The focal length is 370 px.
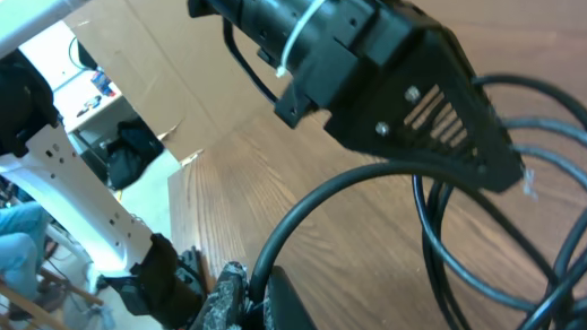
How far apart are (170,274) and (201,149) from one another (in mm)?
617

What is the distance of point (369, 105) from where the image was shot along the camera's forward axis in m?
0.17

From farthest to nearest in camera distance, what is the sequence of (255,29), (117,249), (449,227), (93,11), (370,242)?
(93,11) → (370,242) → (449,227) → (117,249) → (255,29)

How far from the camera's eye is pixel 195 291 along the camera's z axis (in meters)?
0.55

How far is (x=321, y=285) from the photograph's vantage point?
1.624 feet

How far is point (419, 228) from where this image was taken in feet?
1.61

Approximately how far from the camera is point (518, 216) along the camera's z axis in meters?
0.44

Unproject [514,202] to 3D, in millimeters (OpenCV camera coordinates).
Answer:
(259, 44, 456)

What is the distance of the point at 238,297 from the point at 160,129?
39.78 inches

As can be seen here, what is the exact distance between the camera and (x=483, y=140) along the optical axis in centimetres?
16.8

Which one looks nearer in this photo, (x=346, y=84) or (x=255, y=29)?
(x=346, y=84)

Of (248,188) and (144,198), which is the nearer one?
(248,188)

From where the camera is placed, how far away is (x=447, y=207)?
1.623 feet

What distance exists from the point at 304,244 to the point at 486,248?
0.795 feet

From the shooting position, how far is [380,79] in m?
0.17

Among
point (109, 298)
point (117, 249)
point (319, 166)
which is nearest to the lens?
point (117, 249)

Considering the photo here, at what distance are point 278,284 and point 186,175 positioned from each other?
0.94 m

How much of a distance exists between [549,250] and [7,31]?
1.706ft

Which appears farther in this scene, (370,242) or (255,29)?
(370,242)

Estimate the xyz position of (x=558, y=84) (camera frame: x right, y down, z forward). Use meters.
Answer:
(0.392, -0.121, 0.572)

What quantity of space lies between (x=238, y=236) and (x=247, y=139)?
1.157 ft

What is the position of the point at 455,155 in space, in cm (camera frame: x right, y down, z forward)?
(7.4, -0.5, 17.5)

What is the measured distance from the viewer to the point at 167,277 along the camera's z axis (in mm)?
481
